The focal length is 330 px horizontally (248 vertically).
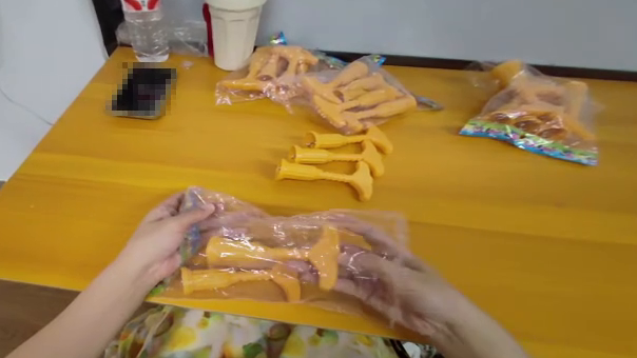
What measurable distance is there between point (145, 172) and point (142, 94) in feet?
1.107

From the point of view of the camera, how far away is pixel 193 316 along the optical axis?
1.455ft

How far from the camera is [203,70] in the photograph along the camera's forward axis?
1.919 feet

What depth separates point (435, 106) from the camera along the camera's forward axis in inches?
23.63

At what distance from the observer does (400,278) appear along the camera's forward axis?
27.1cm

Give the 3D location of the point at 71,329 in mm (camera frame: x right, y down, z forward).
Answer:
(-199, 165, 213)

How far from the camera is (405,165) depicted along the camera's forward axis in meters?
0.495

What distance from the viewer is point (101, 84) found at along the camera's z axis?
19.53 inches

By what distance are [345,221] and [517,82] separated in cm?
40.8

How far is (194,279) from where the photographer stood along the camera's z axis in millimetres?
279

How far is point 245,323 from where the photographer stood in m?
0.483

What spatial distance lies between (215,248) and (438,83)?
57.0 centimetres

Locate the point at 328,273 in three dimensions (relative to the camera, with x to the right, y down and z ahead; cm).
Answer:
(0.9, 10.6, 28.6)

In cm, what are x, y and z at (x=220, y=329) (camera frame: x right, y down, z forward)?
(-13.5, 29.0, 43.8)

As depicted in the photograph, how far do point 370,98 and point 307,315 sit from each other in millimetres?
413

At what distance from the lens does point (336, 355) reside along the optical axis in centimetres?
47.2
